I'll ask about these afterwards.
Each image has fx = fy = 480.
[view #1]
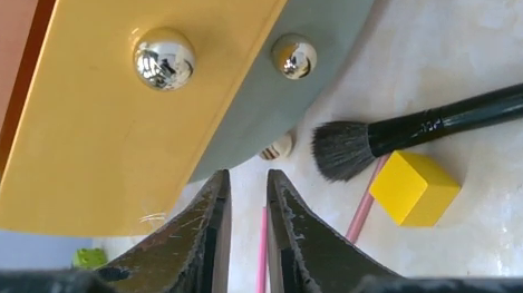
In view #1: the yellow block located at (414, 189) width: 3.5 centimeters.
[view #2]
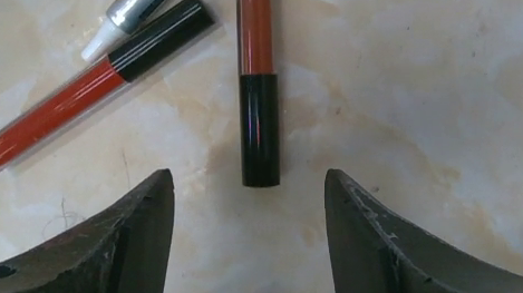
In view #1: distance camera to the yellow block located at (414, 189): 21.3 centimeters.
